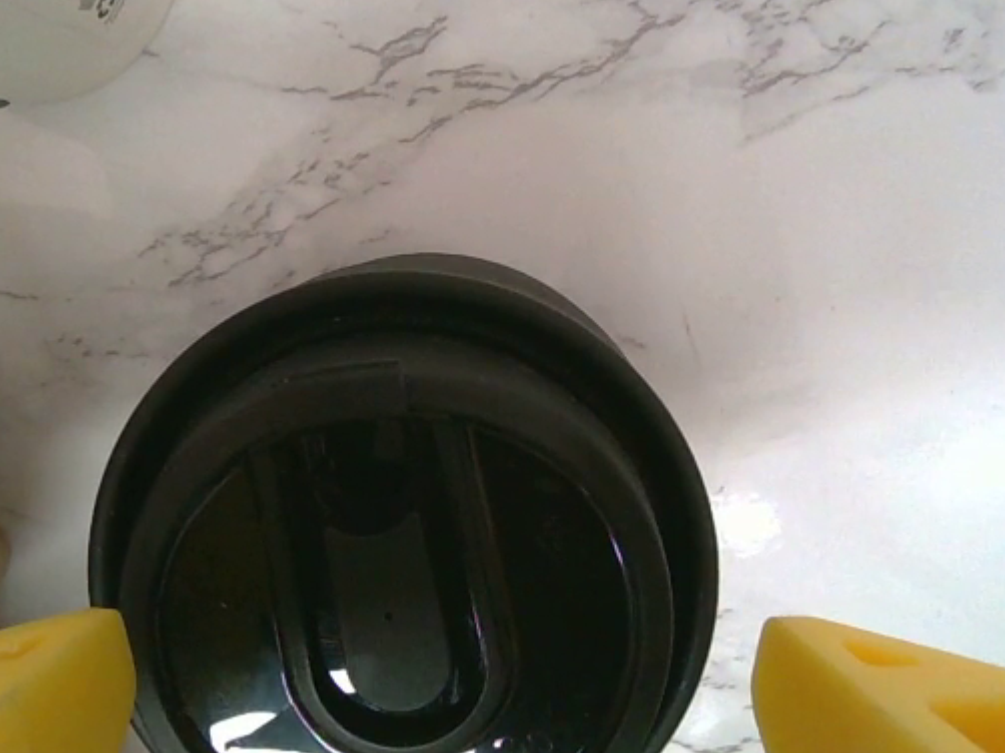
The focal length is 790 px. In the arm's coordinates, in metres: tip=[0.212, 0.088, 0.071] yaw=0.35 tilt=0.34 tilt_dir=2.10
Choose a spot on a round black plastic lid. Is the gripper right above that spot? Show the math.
Round black plastic lid: at (399, 563)
Going straight down, the gripper lands at: (443, 641)
Gap right in the picture ≈ -0.006 m
Gap up in the picture ≈ 0.011 m
Picture right, in the arm's axes = (cos(yaw), sin(yaw)) = (cos(0.35), sin(0.35)) = (0.939, 0.343)
Picture up, in the arm's axes = (-sin(yaw), cos(yaw)) = (-0.343, 0.939)
Move = gap right × picture right + gap up × picture up = -0.006 × (0.939, 0.343) + 0.011 × (-0.343, 0.939) = (-0.009, 0.008) m
New position = tip + move = (0.212, 0.088) + (-0.009, 0.008) = (0.203, 0.096) m
Distance to move = √((-0.009)² + 0.008²) = 0.012 m
Lined up (within 0.02 m)? 0.012 < 0.02, so yes
